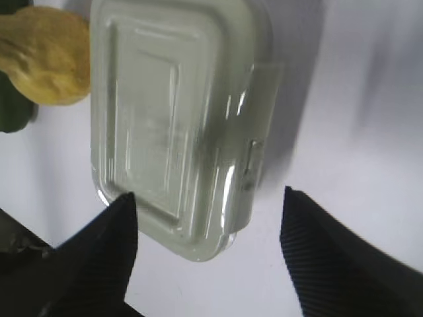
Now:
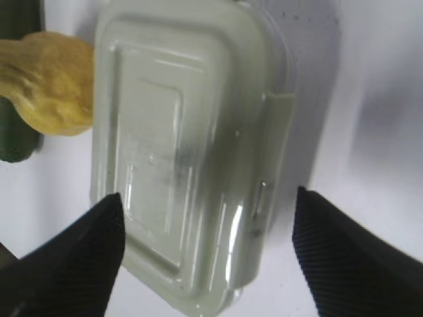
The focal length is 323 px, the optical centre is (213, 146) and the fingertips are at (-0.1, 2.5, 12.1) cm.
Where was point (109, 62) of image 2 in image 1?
[105, 37]
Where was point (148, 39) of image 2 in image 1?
[143, 16]
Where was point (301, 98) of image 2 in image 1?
[286, 61]
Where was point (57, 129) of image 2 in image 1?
[54, 99]
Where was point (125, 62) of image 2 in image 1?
[121, 37]
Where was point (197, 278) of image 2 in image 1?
[195, 227]
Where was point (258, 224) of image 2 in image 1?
[249, 178]
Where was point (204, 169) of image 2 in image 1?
[199, 135]
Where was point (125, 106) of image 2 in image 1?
[122, 78]
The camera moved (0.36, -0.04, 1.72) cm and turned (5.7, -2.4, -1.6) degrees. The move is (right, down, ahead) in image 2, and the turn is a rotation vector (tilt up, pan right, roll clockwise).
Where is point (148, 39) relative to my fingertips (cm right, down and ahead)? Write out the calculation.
Match in image 1: (143, 16)
Lens distortion: small
Without the rotation = (143, 16) rotated by (-5.7, 2.4, 1.6) degrees = (162, 51)
Shift in x = 162 - 148 = 14 px
Pixels from centre = 162 - 213 = -51 px
Depth = (focal length × move right - pixels from centre × move ahead) / shift = (323 × 0.36 - (-51) × 1.72) / 14 = (116.28 - (-87.72)) / 14 = 204 / 14 = 14.6 cm
Right of the camera = (x - centre x) × depth / focal length = (148 - 213) × 14.6 / 323 = -2.9 cm
Down from the camera = (y - centre y) × depth / focal length = (39 - 146) × 14.6 / 323 = -4.8 cm
From the fingertips = (right, down, depth) - fingertips = (-2.9, -4.8, 14.6) - (-0.1, 2.5, 12.1) = (-2.8, -7.3, 2.5) cm
Would closing now pinch that exact spot? no
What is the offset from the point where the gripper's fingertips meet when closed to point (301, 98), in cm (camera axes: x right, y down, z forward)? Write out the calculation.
Match in image 1: (286, 61)
Lens distortion: small
Without the rotation = (286, 61) rotated by (-5.7, 2.4, 1.6) degrees = (301, 96)
Shift in y = 96 - 98 = -2 px, too small to triangulate
Depth ≈ 16.6 cm
Right of the camera = (x - centre x) × depth / focal length = (301 - 213) × 16.6 / 323 = 4.5 cm
Down from the camera = (y - centre y) × depth / focal length = (98 - 146) × 16.6 / 323 = -2.5 cm
From the fingertips = (right, down, depth) - fingertips = (4.5, -2.5, 16.6) - (-0.1, 2.5, 12.1) = (4.6, -5.0, 4.5) cm
Would closing now pinch that exact spot? no
